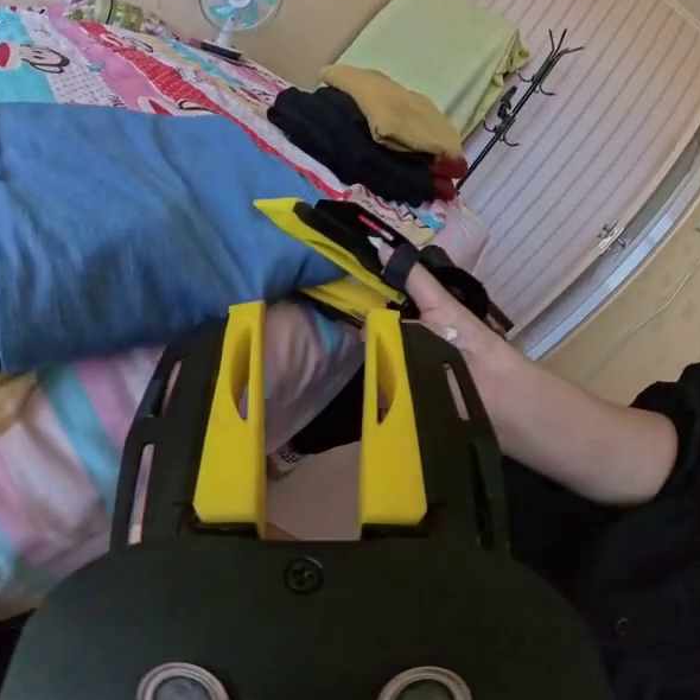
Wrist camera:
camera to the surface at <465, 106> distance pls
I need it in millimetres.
1717 mm
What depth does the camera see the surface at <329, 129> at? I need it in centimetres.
61.3 cm
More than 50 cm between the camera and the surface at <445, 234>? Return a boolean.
true
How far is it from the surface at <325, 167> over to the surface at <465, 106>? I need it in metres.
1.844 m
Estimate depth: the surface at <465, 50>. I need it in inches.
59.5 in
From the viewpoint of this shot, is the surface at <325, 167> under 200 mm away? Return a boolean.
false
